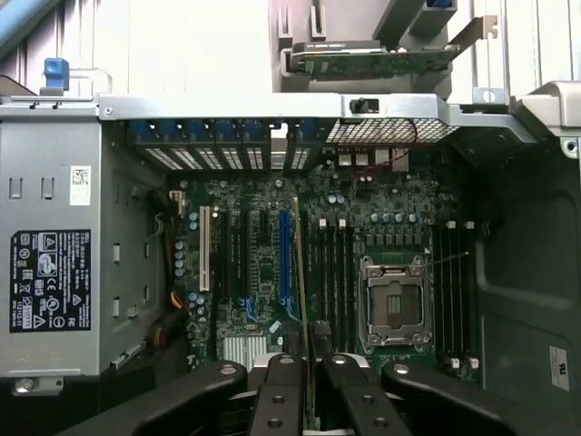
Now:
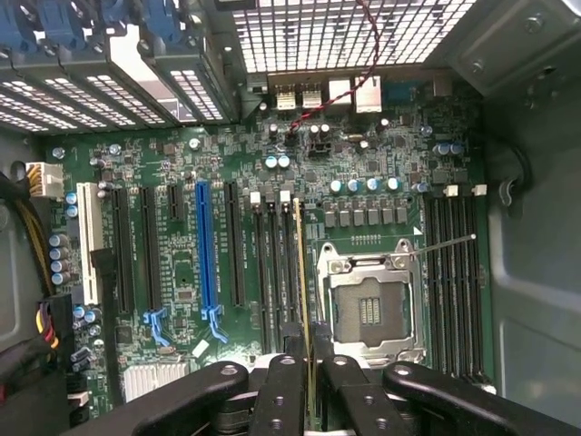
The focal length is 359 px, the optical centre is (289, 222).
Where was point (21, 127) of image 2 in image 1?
[168, 167]
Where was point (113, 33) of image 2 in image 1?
[273, 127]
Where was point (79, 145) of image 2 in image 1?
[198, 180]
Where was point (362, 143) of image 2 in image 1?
[393, 190]
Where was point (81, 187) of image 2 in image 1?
[202, 209]
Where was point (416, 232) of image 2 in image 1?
[426, 251]
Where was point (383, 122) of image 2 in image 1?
[407, 176]
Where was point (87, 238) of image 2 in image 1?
[204, 245]
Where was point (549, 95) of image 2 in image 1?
[512, 171]
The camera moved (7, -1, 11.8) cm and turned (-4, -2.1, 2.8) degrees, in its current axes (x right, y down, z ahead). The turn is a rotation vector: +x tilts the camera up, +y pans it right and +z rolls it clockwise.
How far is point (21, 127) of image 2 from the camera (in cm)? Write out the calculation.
In image 1: (168, 167)
Lens distortion: small
Without the rotation = (168, 167) rotated by (4, 2.1, -2.8) degrees = (178, 148)
Shift in x = 178 - 21 = 157 px
Pixels from centre = 178 - 289 = -111 px
Depth = (focal length * move right - pixels from centre * move ahead) / shift = (359 * 7 - (-111) * 11.8) / 157 = (2513 - (-1309.8)) / 157 = 3822.8 / 157 = 24.3 cm
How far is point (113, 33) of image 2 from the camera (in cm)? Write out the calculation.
In image 1: (273, 127)
Lens distortion: small
Without the rotation = (273, 127) rotated by (4, 2.1, -2.8) degrees = (281, 100)
Shift in x = 281 - 113 = 168 px
Pixels from centre = 281 - 289 = -8 px
Depth = (focal length * move right - pixels from centre * move ahead) / shift = (359 * 7 - (-8) * 11.8) / 168 = (2513 - (-94.4)) / 168 = 2607.4 / 168 = 15.5 cm
